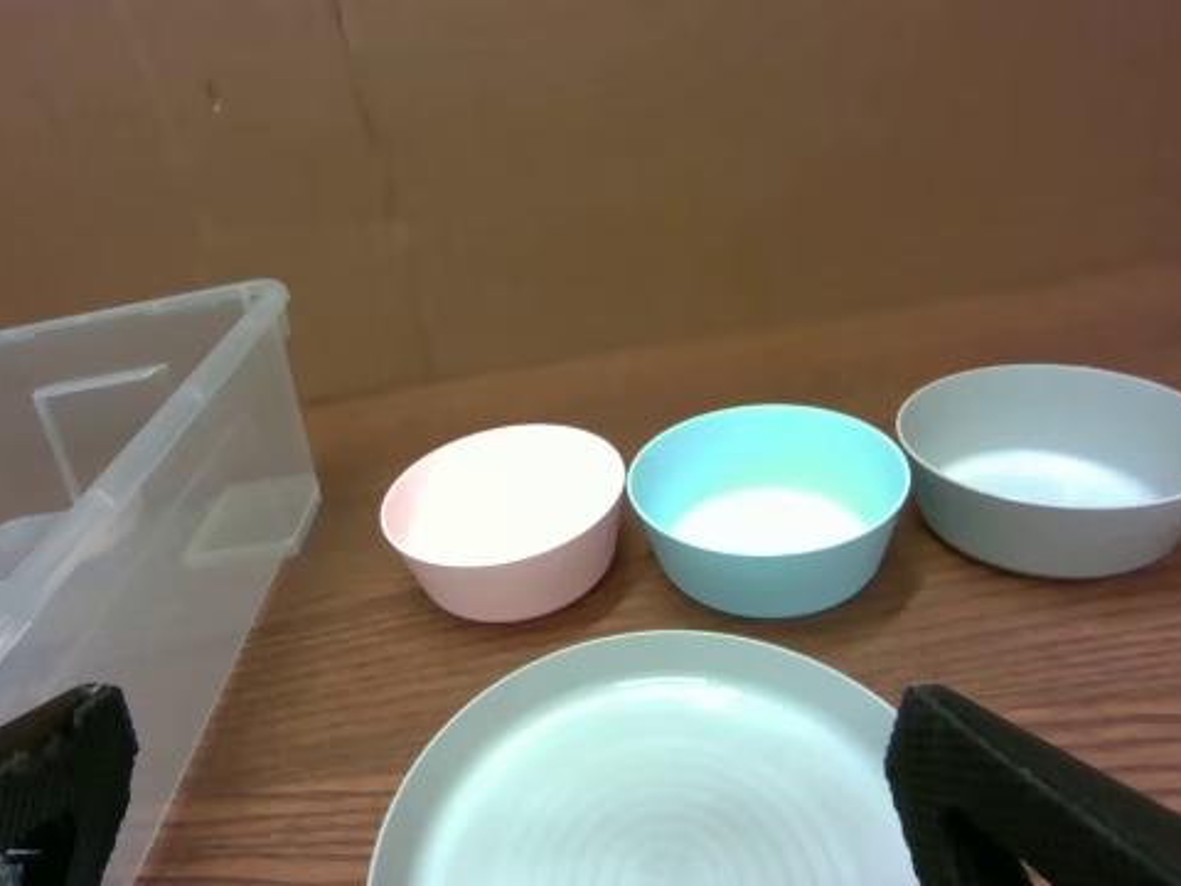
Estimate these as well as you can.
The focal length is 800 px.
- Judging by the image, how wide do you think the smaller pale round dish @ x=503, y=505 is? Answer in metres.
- 0.12 metres
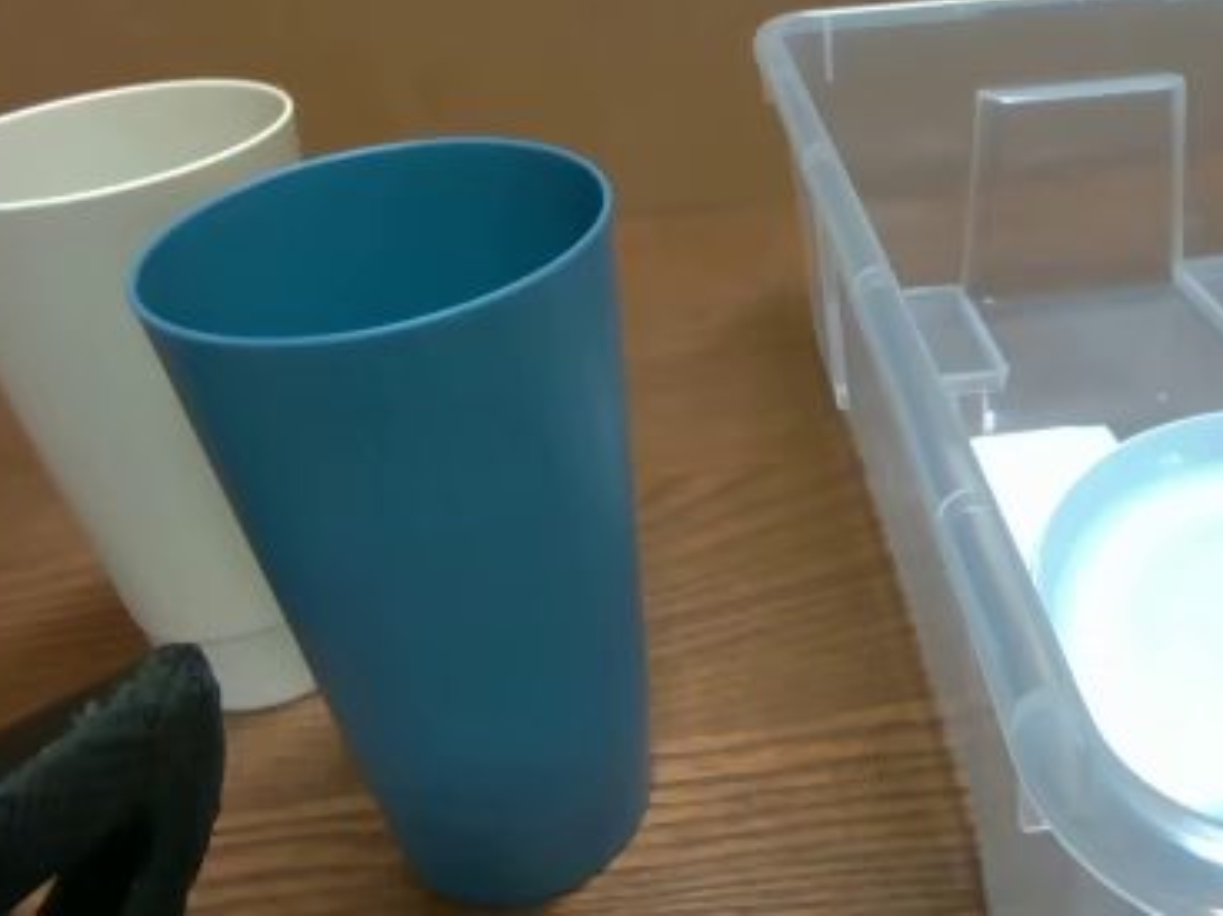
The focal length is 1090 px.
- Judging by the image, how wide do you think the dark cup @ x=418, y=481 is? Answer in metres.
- 0.07 metres
